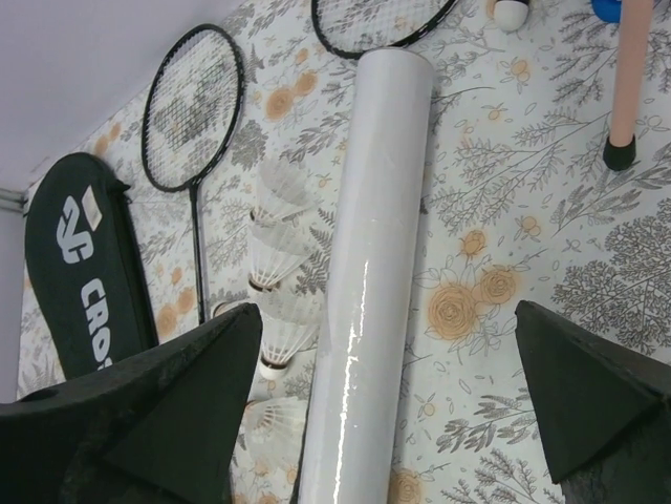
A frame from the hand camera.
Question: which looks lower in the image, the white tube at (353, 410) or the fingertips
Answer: The white tube at (353, 410)

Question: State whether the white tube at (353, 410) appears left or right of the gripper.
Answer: Left

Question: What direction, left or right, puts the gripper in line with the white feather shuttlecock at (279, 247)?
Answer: Left

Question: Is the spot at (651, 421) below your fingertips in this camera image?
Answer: Yes

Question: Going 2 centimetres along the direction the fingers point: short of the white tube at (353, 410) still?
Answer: Yes

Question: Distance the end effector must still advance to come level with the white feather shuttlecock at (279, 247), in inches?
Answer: Roughly 8.4 inches

